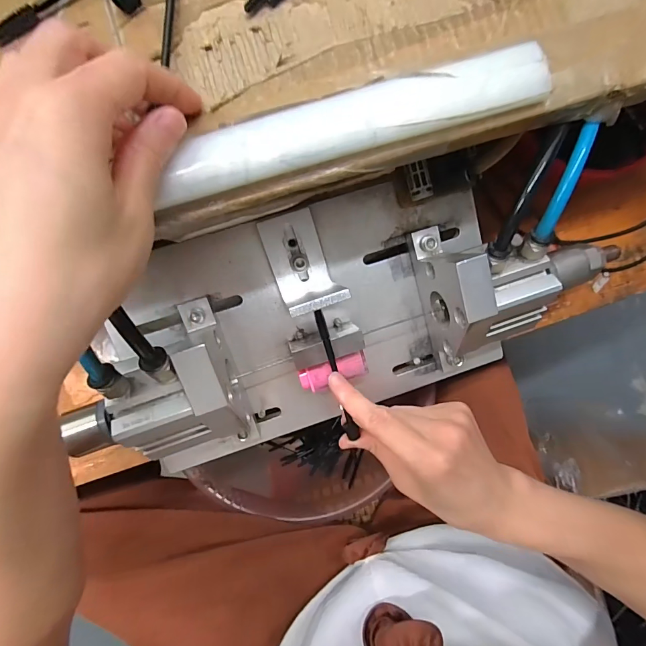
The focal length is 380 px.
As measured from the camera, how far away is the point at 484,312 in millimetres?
224

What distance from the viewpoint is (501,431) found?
1.480 feet

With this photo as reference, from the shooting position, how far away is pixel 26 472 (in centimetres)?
13.8

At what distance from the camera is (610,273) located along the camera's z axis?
1.091ft

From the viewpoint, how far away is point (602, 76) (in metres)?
0.19

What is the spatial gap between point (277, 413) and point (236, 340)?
0.209 feet

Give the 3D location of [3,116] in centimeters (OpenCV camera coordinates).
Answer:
(-9.6, -6.2, 11.4)

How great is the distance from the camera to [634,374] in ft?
3.73

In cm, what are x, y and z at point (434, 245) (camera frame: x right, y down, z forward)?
(7.7, -5.4, 26.2)

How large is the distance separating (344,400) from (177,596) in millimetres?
299

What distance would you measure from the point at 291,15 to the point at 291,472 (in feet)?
1.72

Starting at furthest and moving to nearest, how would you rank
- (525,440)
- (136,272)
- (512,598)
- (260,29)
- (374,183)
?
(525,440), (512,598), (374,183), (260,29), (136,272)

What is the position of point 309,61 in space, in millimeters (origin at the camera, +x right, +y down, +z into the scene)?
(-6, -129, 187)

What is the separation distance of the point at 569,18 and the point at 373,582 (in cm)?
41.8

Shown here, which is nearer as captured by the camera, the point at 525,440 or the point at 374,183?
the point at 374,183

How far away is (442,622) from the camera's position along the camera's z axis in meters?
0.31

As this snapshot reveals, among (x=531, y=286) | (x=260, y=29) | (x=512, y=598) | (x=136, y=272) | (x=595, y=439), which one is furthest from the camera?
(x=595, y=439)

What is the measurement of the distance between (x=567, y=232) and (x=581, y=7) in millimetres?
187

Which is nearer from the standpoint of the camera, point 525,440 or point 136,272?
point 136,272

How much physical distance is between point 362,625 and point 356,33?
1.363 ft

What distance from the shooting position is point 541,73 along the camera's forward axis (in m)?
0.18

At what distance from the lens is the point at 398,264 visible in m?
0.28

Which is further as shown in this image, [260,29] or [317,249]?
[317,249]
